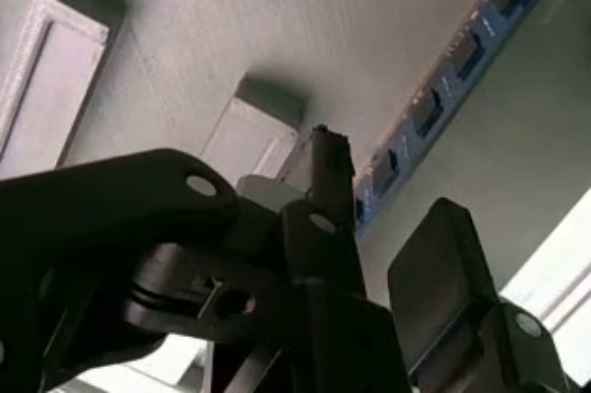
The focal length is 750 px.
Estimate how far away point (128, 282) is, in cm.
10.5
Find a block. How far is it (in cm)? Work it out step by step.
Pixel: (74, 17)
Edges: (8, 73), (86, 106)
Span in pixels = √((86 − 8)² + (106 − 73)²) = 85 px
True span ≈ 1.8 cm
Depth = focal length × true span / span in pixels = 750 × 1.8 / 85 = 15.9 cm
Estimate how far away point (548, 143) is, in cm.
18.5
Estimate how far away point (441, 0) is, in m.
0.167
